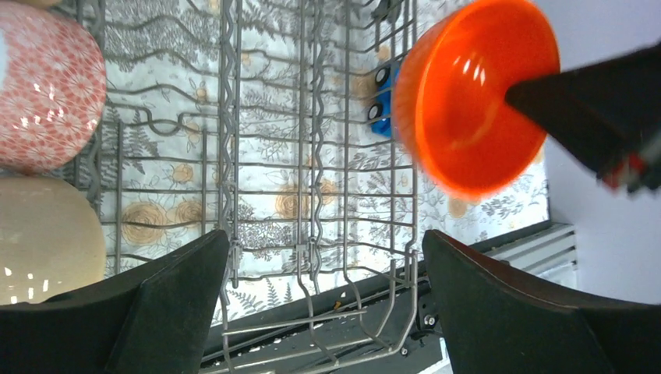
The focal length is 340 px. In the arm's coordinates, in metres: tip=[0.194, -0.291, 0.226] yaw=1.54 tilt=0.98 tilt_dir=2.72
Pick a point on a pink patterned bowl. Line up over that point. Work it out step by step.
Pink patterned bowl: pixel (51, 60)
Going straight down, the gripper lands at: (225, 209)
Offset right in the image ≈ -0.121 m
Offset up in the image ≈ 0.097 m
Image right, in the arm's axes = (cos(yaw), sin(yaw)) = (cos(1.54), sin(1.54)) = (0.031, 1.000)
Image up, in the arm's axes = (-sin(yaw), cos(yaw)) = (-1.000, 0.031)
Move = offset right · image right + offset up · image up = -0.121 · (0.031, 1.000) + 0.097 · (-1.000, 0.031) = (-0.101, -0.118) m
New position = tip + move = (0.194, -0.291) + (-0.101, -0.118) = (0.093, -0.409) m
Length of the move = √((-0.101)² + (-0.118)²) = 0.155 m
Lined up to begin with (within 0.02 m)? 0.155 ≥ 0.02, so no
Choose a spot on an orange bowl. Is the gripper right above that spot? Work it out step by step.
Orange bowl: pixel (474, 142)
Going straight down, the gripper lands at: (225, 209)
Offset right in the image ≈ 0.121 m
Offset up in the image ≈ 0.053 m
Image right, in the arm's axes = (cos(yaw), sin(yaw)) = (cos(1.54), sin(1.54)) = (0.031, 1.000)
Image up, in the arm's axes = (-sin(yaw), cos(yaw)) = (-1.000, 0.031)
Move = offset right · image right + offset up · image up = 0.121 · (0.031, 1.000) + 0.053 · (-1.000, 0.031) = (-0.049, 0.123) m
New position = tip + move = (0.194, -0.291) + (-0.049, 0.123) = (0.145, -0.168) m
Length of the move = √((-0.049)² + 0.123²) = 0.132 m
Lined up (within 0.02 m)? 0.132 ≥ 0.02, so no
